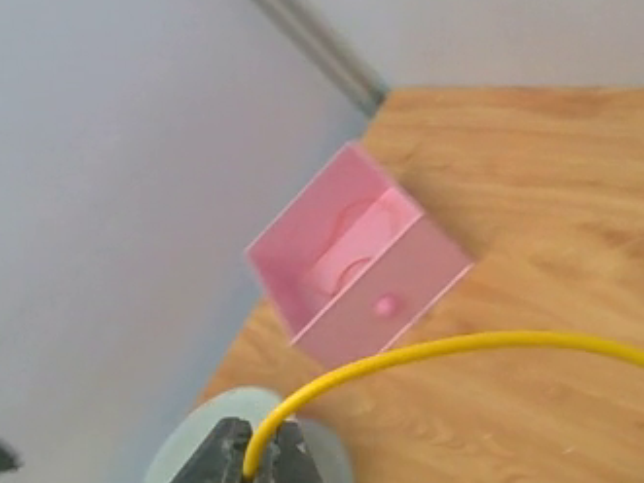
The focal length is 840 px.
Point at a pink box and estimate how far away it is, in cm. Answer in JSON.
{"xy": [384, 258], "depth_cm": 66.5}
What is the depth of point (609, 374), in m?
0.555
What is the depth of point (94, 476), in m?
0.889
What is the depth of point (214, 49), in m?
0.846
